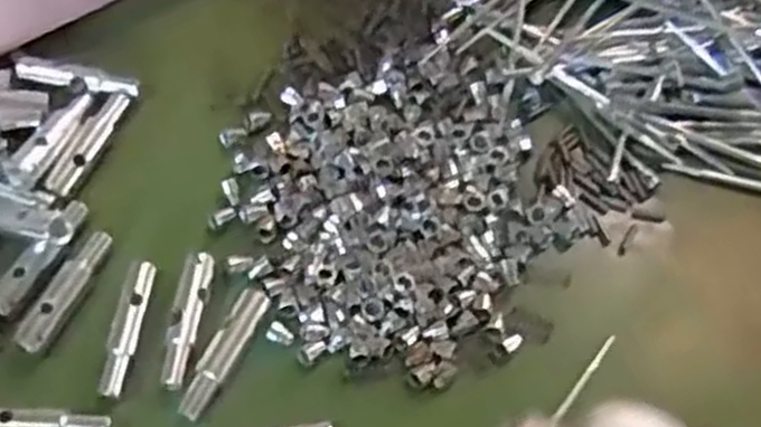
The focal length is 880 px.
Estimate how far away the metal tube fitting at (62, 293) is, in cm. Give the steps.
Opposite edges: (109, 234), (23, 351)
Actual size ≈ 5.3 cm
Size in the image = √((109 - 23)² + (351 - 234)²) = 145 px
Depth = focal length × actual size / size in the image = 880 × 5.3 / 145 = 32.2 cm
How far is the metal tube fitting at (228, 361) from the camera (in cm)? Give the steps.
Opposite edges: (262, 288), (185, 420)
Actual size ≈ 5.4 cm
Size in the image = √((262 - 185)² + (420 - 288)²) = 153 px
Depth = focal length × actual size / size in the image = 880 × 5.4 / 153 = 31.1 cm
